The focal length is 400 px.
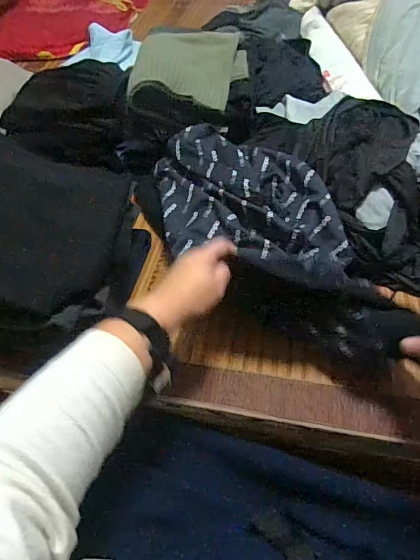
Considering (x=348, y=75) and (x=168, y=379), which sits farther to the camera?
(x=348, y=75)

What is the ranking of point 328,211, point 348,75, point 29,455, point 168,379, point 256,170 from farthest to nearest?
1. point 348,75
2. point 256,170
3. point 328,211
4. point 168,379
5. point 29,455

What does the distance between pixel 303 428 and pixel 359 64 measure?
97.5 cm

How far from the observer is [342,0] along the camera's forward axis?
1197mm

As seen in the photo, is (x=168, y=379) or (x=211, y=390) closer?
(x=168, y=379)

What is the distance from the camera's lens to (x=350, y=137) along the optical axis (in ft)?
2.26

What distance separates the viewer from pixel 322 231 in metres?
0.65

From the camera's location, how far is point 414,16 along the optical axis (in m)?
0.98

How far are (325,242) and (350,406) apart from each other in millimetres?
258

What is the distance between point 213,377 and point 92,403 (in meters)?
0.27

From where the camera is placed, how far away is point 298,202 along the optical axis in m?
0.69

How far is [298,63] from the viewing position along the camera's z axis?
1085 millimetres

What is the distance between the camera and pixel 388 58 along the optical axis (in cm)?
97.3

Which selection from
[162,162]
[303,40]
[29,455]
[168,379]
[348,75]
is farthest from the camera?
[303,40]

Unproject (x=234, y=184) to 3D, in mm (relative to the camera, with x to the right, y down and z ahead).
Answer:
(42, -164, 682)

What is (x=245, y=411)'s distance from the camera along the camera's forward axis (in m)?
0.54

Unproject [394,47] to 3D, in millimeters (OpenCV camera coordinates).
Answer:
(452, -568, 967)

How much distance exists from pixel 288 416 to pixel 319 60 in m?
0.99

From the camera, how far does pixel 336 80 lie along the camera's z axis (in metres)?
1.03

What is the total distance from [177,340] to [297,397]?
0.20 meters

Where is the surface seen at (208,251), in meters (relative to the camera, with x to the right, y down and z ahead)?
(-0.002, -0.035, 0.489)

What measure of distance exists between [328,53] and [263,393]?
3.282 feet
